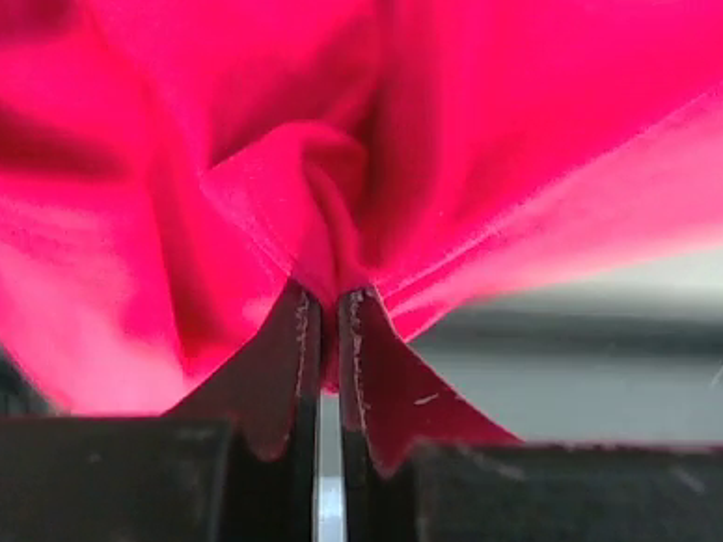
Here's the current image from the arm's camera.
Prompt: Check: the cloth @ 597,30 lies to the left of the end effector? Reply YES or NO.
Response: NO

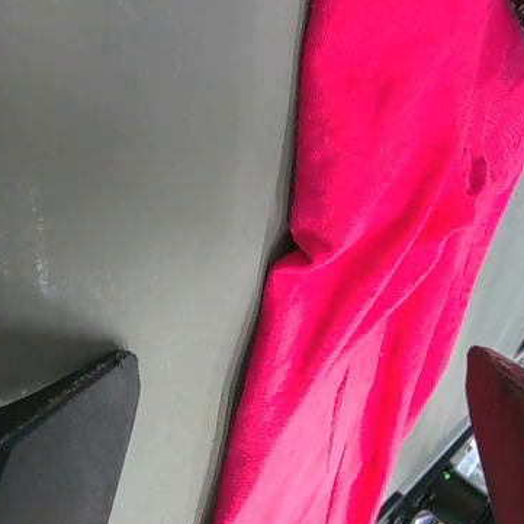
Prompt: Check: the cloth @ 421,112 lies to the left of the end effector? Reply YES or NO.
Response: NO

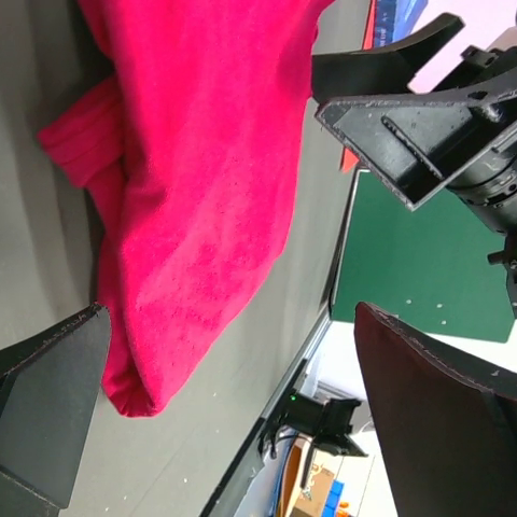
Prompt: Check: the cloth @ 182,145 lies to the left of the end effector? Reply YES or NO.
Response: YES

